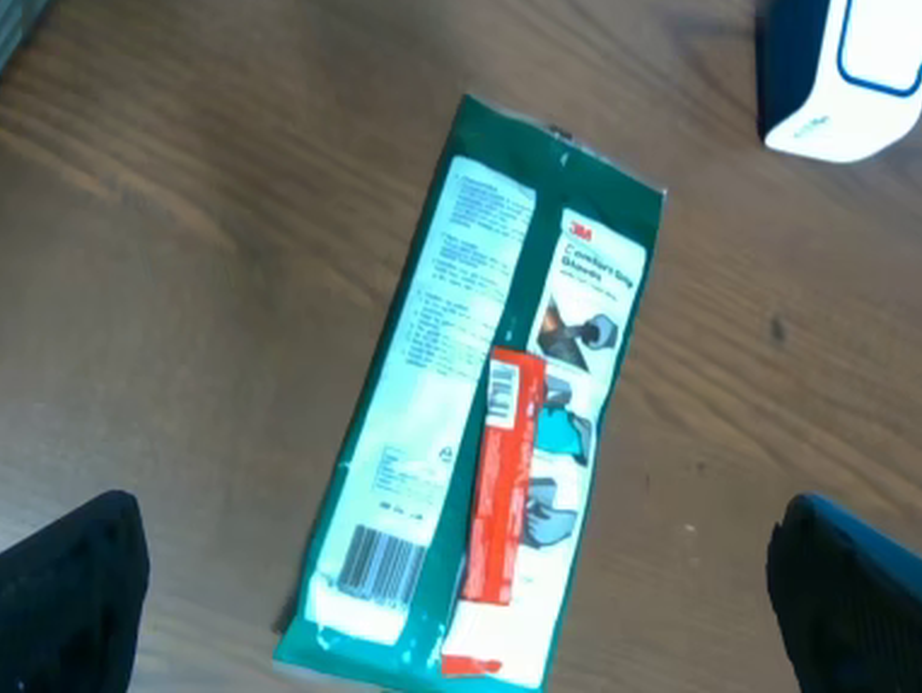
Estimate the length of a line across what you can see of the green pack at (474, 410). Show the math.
Actual size ~ 12.8 cm
Opposite edges: (368, 376), (595, 449)
Size in pixels = sqrt((595 - 368)**2 + (449 - 376)**2) = 238 px
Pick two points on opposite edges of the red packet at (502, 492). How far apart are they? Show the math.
Actual size ~ 12.1 cm
Opposite edges: (490, 601), (519, 354)
Size in pixels = sqrt((519 - 490)**2 + (601 - 354)**2) = 249 px
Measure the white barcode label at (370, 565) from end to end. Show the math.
Actual size ~ 3.6 cm
Opposite edges: (345, 557), (416, 580)
Size in pixels = sqrt((416 - 345)**2 + (580 - 557)**2) = 75 px
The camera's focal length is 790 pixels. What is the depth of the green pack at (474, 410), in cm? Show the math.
Depth = focal length * actual size / size in pixels = 790 * 12.8 / 238 = 42.5 cm
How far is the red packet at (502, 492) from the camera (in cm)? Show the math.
Depth = focal length * actual size / size in pixels = 790 * 12.1 / 249 = 38.4 cm
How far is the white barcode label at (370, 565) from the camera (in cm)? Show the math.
Depth = focal length * actual size / size in pixels = 790 * 3.6 / 75 = 37.9 cm
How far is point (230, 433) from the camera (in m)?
0.365
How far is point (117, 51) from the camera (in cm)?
37.9
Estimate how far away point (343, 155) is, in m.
0.411
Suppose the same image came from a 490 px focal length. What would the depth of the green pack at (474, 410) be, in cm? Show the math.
Depth = focal length * actual size / size in pixels = 490 * 12.8 / 238 = 26.4 cm
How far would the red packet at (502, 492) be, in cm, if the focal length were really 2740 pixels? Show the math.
Depth = focal length * actual size / size in pixels = 2740 * 12.1 / 249 = 133.1 cm
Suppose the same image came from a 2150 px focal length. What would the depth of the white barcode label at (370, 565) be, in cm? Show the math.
Depth = focal length * actual size / size in pixels = 2150 * 3.6 / 75 = 103.2 cm
